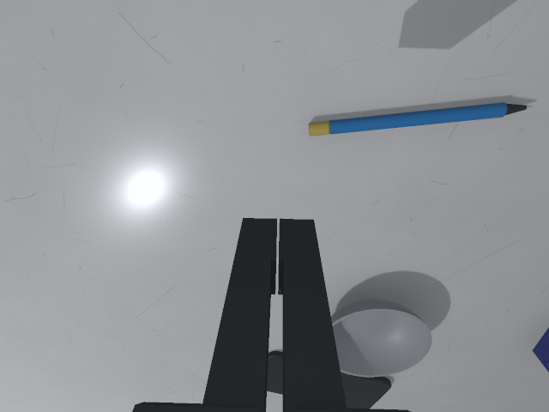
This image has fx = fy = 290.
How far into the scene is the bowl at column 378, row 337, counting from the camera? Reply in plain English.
318 millimetres from the camera.
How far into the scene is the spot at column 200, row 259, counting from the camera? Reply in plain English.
280 millimetres from the camera.
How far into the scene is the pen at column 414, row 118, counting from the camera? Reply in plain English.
195 millimetres from the camera.
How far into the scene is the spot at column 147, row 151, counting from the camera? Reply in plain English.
226 millimetres from the camera.
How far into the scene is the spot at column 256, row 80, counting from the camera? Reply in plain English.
196 millimetres from the camera.
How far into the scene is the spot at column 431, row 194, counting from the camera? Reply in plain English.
233 millimetres from the camera.
